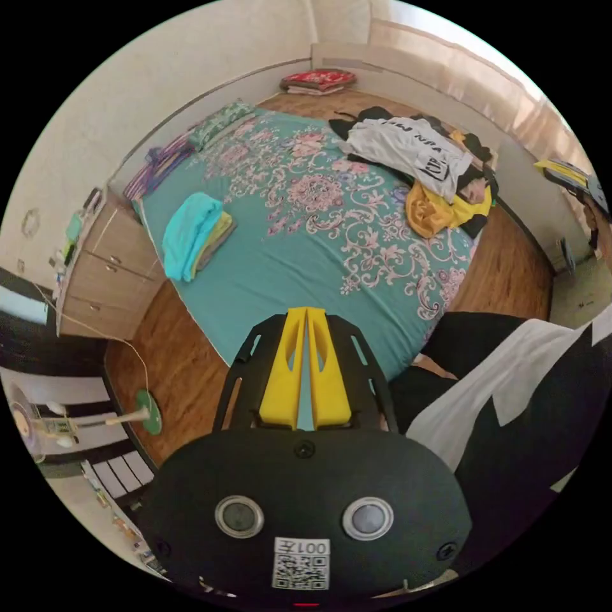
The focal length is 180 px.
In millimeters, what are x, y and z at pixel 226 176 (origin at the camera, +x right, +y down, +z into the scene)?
(-513, -841, 864)

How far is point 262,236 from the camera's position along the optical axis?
2.460ft

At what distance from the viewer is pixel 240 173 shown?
0.849m

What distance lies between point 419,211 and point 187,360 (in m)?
1.975

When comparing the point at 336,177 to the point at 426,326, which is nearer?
the point at 426,326

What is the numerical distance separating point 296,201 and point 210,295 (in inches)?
23.32

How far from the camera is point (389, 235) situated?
662mm

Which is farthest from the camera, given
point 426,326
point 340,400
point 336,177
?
point 336,177

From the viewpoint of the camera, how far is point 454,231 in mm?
624

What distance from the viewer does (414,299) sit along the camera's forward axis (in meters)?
0.602

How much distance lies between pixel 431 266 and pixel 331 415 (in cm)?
77.3

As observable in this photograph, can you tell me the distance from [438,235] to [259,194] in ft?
2.938

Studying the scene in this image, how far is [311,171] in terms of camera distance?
0.782 meters

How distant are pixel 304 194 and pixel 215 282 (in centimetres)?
58.6

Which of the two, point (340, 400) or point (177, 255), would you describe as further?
point (177, 255)

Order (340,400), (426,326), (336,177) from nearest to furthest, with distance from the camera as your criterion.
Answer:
1. (340,400)
2. (426,326)
3. (336,177)

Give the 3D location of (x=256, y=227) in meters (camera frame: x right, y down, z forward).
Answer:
(-0.243, -0.391, 0.765)

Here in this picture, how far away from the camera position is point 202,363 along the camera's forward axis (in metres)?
1.356

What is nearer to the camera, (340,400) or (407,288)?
(340,400)

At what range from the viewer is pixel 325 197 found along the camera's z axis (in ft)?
2.428

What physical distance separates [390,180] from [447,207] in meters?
0.320

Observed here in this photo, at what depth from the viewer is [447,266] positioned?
0.608 m

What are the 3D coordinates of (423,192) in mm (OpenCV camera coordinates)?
(539, -558, 630)
